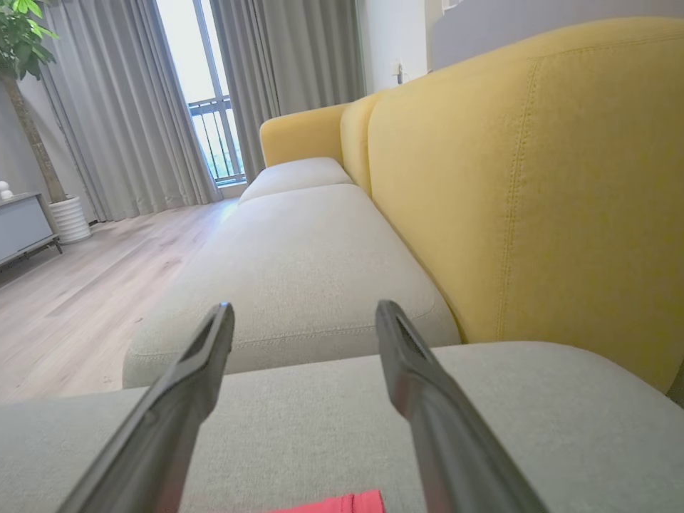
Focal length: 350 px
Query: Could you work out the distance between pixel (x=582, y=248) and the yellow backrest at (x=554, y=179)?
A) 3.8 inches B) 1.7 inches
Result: A) 3.8 inches
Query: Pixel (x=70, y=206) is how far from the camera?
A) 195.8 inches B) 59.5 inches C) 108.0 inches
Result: C) 108.0 inches
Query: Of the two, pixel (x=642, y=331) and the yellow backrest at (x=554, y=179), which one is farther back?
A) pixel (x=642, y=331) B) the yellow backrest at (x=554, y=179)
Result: A) pixel (x=642, y=331)
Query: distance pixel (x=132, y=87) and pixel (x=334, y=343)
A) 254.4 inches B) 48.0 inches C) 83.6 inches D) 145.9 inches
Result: D) 145.9 inches
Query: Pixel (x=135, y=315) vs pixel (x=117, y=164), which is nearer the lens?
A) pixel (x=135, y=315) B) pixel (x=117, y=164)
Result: A) pixel (x=135, y=315)
